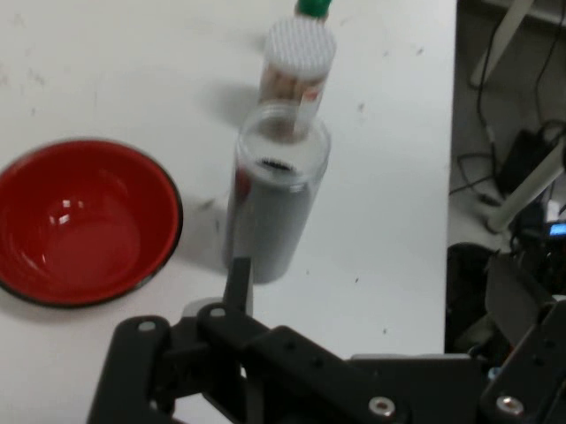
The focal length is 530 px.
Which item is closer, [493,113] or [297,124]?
[297,124]

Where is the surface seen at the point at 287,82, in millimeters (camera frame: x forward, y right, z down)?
(494, 3, -119)

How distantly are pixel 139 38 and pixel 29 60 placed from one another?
0.391ft

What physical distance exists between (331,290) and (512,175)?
0.929 m

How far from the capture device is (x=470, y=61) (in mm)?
1498

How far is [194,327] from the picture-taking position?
13.9 centimetres

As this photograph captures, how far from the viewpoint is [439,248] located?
53.0 centimetres

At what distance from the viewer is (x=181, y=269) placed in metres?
0.481

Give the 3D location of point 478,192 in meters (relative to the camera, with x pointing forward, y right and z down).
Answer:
(1.265, 0.456, -0.046)

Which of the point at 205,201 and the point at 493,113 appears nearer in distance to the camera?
the point at 205,201

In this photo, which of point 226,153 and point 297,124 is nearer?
point 297,124

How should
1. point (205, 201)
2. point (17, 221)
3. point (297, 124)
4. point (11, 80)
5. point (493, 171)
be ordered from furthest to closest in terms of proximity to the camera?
1. point (493, 171)
2. point (11, 80)
3. point (205, 201)
4. point (17, 221)
5. point (297, 124)

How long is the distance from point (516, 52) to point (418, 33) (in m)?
1.000

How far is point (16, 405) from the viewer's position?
0.404 m

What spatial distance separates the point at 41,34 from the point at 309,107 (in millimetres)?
319

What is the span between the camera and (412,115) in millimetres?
619

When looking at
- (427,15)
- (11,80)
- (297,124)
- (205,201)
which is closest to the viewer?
(297,124)

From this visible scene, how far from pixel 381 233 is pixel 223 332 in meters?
0.415

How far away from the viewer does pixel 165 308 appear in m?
0.461

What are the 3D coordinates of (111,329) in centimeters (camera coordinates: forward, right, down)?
(44.2, -14.1, 9.7)

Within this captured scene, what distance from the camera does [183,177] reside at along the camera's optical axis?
530 millimetres

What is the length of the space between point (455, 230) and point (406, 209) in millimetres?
703

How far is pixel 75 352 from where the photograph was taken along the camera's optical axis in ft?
1.411
